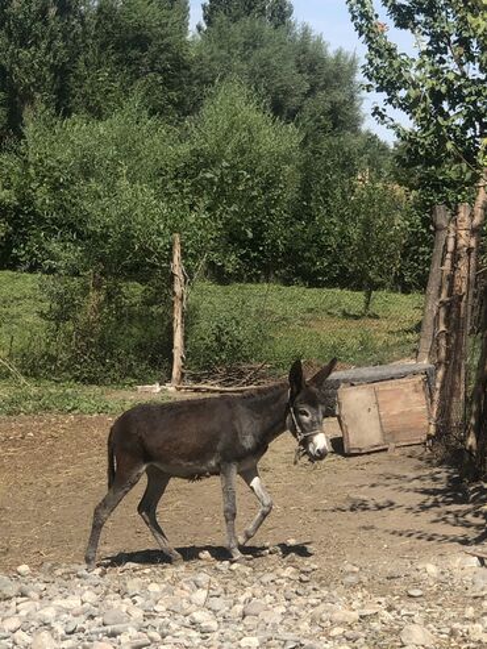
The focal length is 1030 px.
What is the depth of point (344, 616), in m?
6.56
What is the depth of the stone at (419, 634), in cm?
612.9
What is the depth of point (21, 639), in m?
6.43
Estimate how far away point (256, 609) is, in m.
6.87
